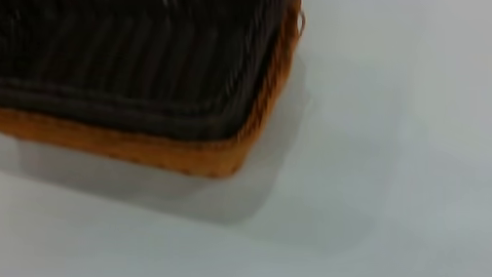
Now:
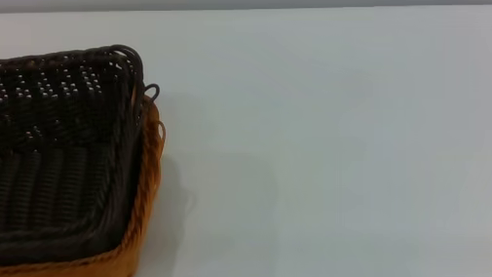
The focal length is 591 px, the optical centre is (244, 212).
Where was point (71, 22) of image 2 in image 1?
out of view
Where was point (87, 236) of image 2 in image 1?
[208, 121]
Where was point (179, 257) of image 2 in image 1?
[289, 160]
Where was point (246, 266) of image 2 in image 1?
[355, 186]
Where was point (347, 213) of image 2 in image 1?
[478, 154]
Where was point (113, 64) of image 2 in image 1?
out of view
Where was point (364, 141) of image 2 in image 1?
out of view
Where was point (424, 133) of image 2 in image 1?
out of view
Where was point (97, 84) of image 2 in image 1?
out of view
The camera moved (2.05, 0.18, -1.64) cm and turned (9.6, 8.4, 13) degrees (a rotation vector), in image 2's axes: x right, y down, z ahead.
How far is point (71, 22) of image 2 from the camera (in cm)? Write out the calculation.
Match in image 1: out of view, so can't triangulate
Depth by eye ≈ 72.3 cm
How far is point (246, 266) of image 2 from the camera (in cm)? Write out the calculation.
Match in image 1: (355, 186)
Lens distortion: small
With the camera's turn undone = (355, 186) rotated by (-9.6, -8.4, -13) degrees = (270, 270)
Shift in x = 270 − 246 = 24 px
Pixels from centre = 270 − 244 = 26 px
Depth = (focal length × move right − pixels from centre × move ahead) ÷ shift = (591 × 2.05 − 26 × (-1.64)) ÷ 24 = (1211.55 − (-42.64)) ÷ 24 = 1254.19 ÷ 24 = 52.3 cm
